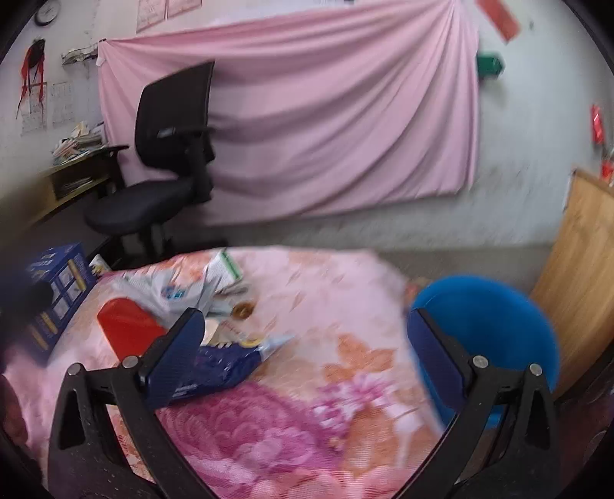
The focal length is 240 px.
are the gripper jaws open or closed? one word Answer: Open
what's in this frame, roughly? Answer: A gripper is over a floral-covered surface with some packets on it, with a black office chair, a round blue tub and a pink cloth hung on the wall behind.
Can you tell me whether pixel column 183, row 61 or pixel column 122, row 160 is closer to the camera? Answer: pixel column 183, row 61
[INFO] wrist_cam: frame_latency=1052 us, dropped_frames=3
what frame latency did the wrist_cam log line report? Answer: 1052 us
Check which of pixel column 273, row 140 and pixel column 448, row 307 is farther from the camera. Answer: pixel column 273, row 140
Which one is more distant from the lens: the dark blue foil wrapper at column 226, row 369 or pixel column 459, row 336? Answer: pixel column 459, row 336
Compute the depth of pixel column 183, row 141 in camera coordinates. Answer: 58.0 cm
